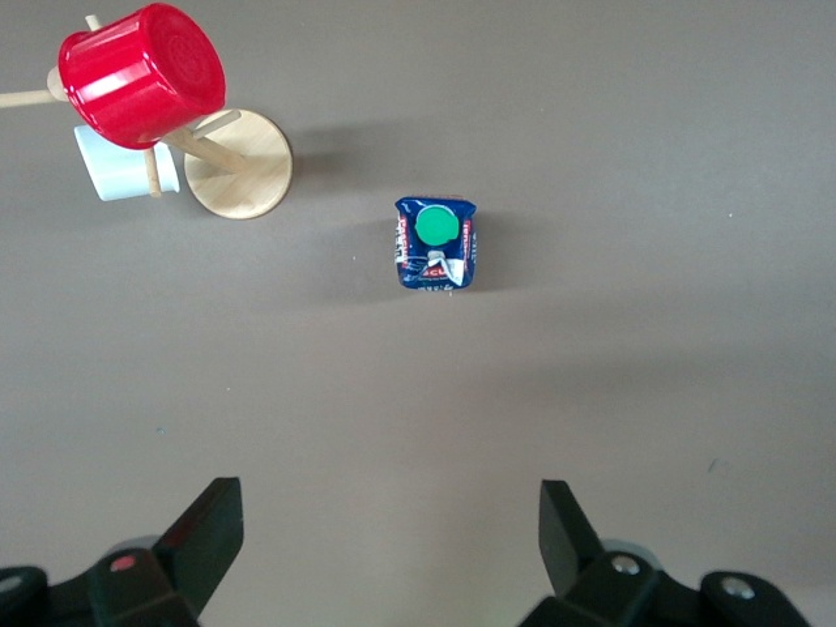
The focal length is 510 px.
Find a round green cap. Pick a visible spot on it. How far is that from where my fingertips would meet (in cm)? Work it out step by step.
Where the fingertips would meet: pixel (390, 510), depth ≈ 16.4 cm
Round green cap: pixel (436, 222), depth ≈ 41.5 cm
Ahead = object depth - fingertip depth = 41.5 - 16.4 = 25.1 cm
Right of the fingertips ≈ 2.2 cm
Down from the fingertips ≈ -14.1 cm
Total distance = sqrt(ahead^2 + right^2 + down^2) = sqrt(25.1^2 + 2.2^2 + (-14.1)^2) = 28.9 cm
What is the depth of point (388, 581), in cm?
66.3
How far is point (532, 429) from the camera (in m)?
0.63
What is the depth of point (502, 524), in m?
0.65
